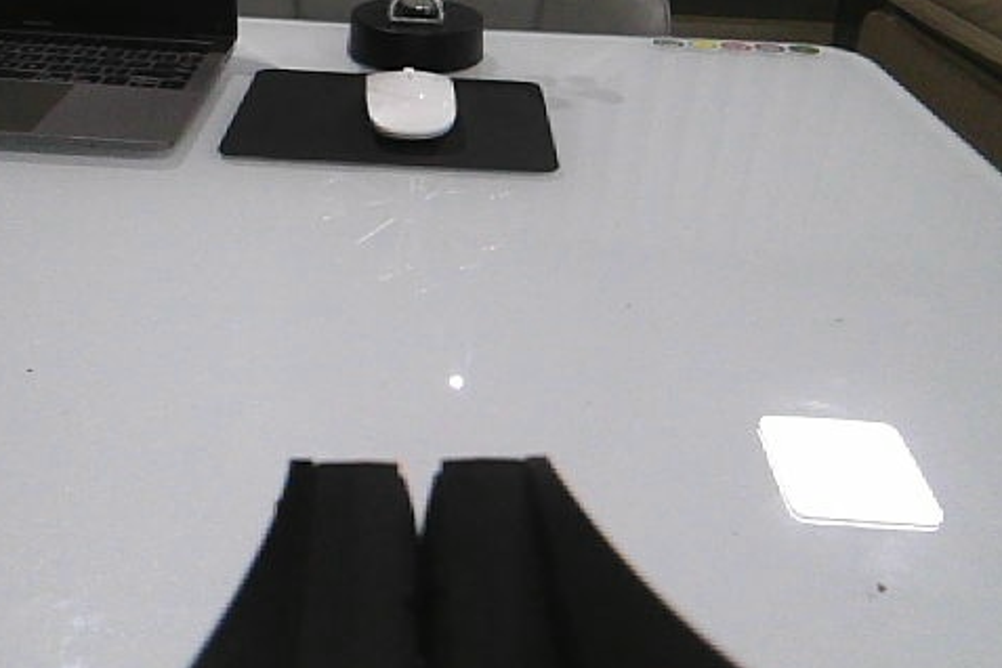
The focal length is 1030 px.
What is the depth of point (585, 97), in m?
0.743
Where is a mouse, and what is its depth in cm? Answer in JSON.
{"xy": [412, 103], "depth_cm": 65.2}
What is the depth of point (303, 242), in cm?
53.1
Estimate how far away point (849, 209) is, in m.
0.595
